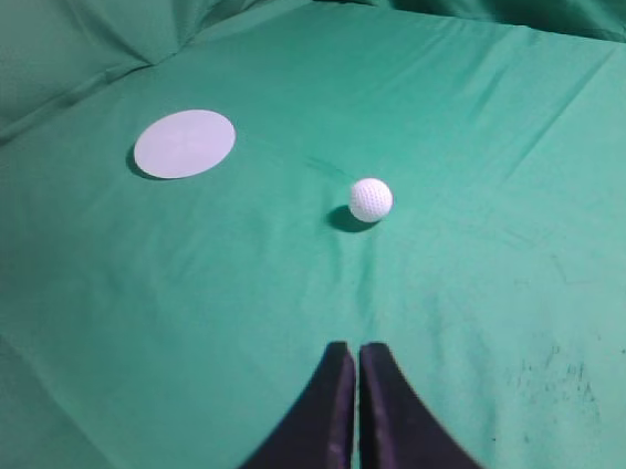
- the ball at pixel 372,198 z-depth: 48.7 cm
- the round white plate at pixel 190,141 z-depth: 66.3 cm
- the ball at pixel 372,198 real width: 4.0 cm
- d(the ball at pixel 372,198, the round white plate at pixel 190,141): 28.9 cm
